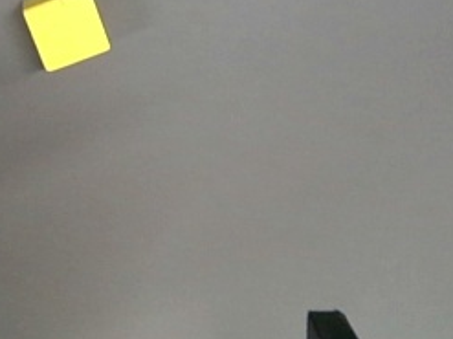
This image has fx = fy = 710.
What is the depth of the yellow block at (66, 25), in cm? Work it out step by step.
Real size ~ 4.9 cm
Opposite edges: (34, 37), (97, 14)
Size in pixels = sqrt((97 - 34)**2 + (37 - 14)**2) = 67 px
Depth = focal length * real size / size in pixels = 710 * 4.9 / 67 = 51.9 cm
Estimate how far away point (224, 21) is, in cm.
57.5
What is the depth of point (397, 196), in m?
0.65
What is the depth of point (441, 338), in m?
0.70
